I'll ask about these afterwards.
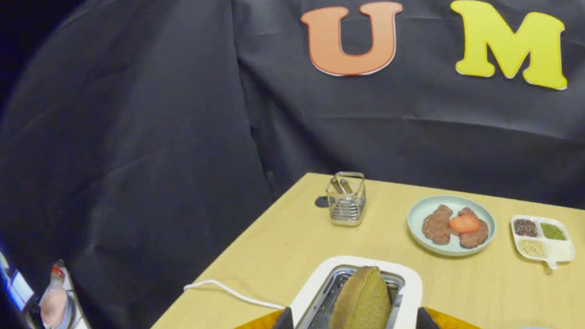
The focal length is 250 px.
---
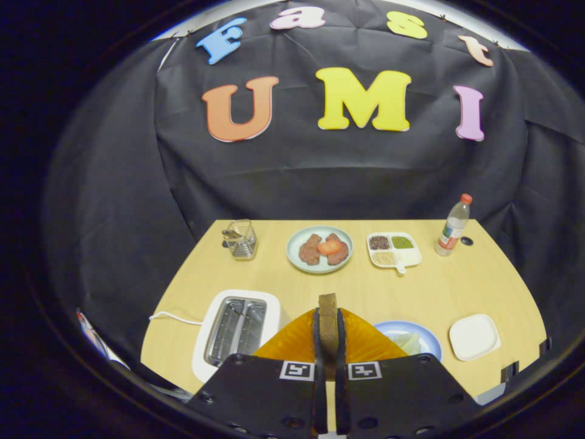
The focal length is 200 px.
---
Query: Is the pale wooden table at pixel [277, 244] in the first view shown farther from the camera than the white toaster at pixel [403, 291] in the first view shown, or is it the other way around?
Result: The more distant is the pale wooden table.
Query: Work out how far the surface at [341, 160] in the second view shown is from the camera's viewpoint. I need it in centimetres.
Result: The depth is 72.5 cm.
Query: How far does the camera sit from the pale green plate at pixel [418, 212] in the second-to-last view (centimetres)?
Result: Depth: 51.4 cm.
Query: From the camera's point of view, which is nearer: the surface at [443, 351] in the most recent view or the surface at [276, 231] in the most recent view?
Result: That's the surface at [443, 351] in the most recent view.
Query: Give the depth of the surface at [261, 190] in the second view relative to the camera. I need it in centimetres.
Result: Around 83.9 cm.
